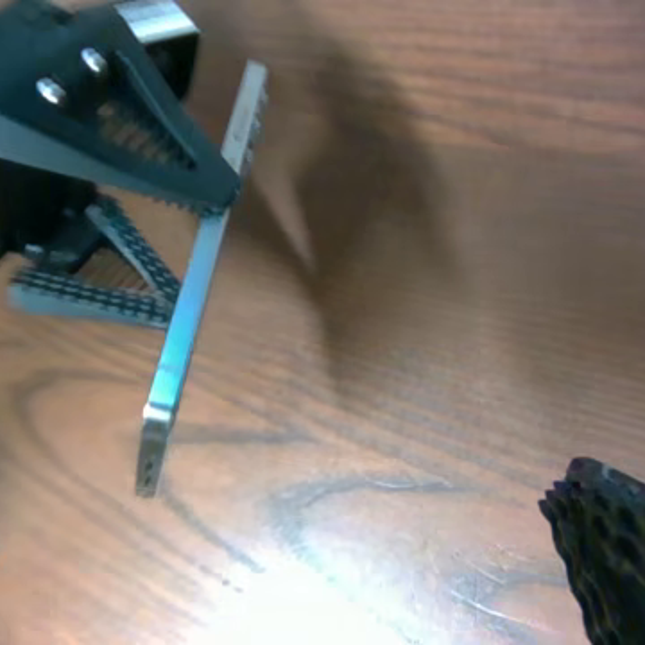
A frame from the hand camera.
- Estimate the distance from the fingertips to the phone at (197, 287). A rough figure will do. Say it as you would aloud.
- Nine centimetres.
